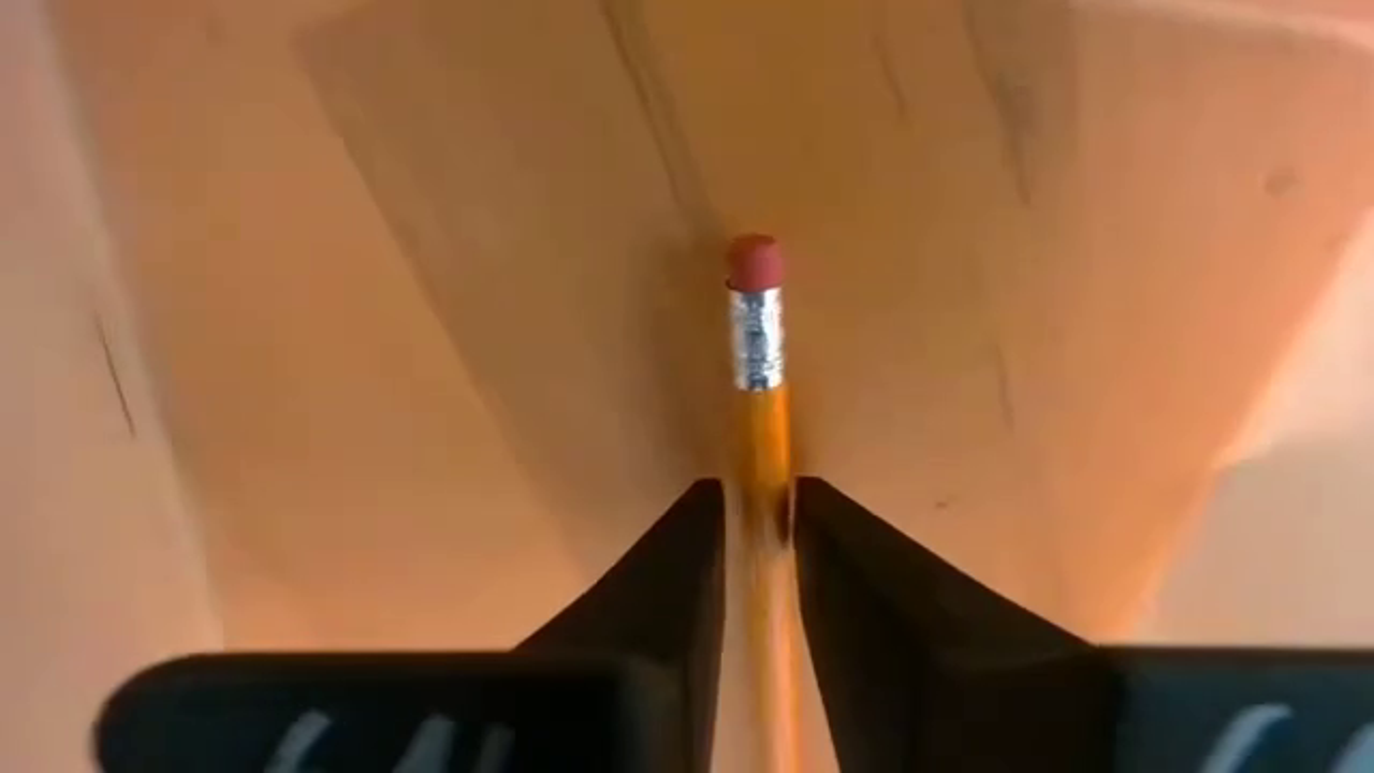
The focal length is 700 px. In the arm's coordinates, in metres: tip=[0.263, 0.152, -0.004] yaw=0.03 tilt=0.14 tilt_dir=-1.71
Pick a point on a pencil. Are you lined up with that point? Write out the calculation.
Pencil: at (756, 409)
Going straight down, the gripper lands at: (764, 505)
Offset right in the image ≈ -0.002 m
Offset up in the image ≈ 0.018 m
Image right, in the arm's axes = (cos(yaw), sin(yaw)) = (cos(0.03), sin(0.03)) = (1.000, 0.030)
Image up, in the arm's axes = (-sin(yaw), cos(yaw)) = (-0.030, 1.000)
Move = offset right × image right + offset up × image up = -0.002 × (1.000, 0.030) + 0.018 × (-0.030, 1.000) = (-0.003, 0.018) m
Goal = tip + move = (0.263, 0.152) + (-0.003, 0.018) = (0.260, 0.170) m
Length of the move = √((-0.003)² + 0.018²) = 0.018 m
Lined up (within 0.02 m)? 0.018 < 0.02, so yes
